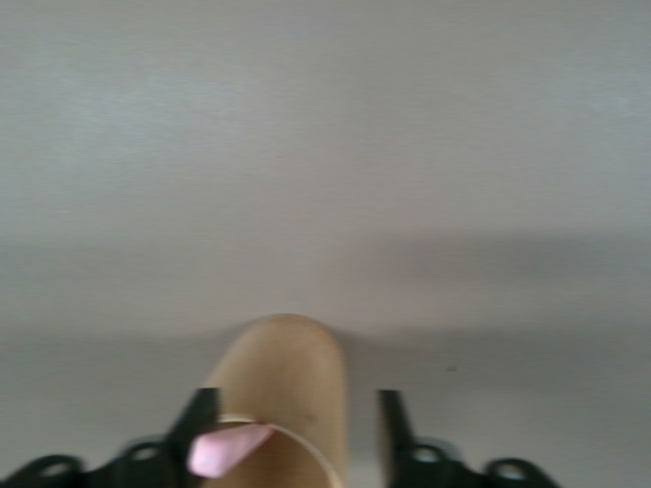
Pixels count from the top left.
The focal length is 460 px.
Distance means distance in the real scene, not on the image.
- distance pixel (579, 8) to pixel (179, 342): 322 mm
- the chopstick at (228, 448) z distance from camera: 156 mm
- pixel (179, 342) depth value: 304 mm
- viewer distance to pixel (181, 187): 288 mm
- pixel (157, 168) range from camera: 286 mm
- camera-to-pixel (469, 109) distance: 274 mm
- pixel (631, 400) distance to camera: 300 mm
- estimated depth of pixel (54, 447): 321 mm
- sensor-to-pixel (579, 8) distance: 262 mm
